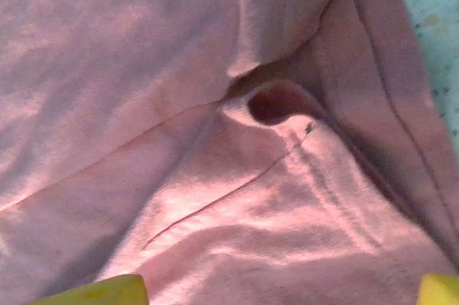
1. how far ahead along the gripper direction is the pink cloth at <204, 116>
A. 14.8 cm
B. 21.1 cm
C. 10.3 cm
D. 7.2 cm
D. 7.2 cm
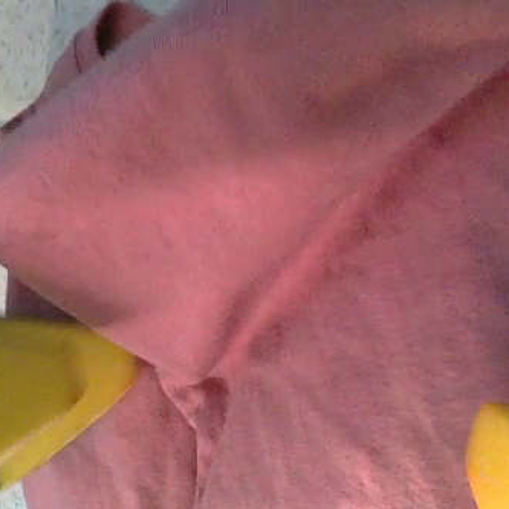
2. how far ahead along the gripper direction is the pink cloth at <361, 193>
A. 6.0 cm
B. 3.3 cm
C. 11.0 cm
A. 6.0 cm
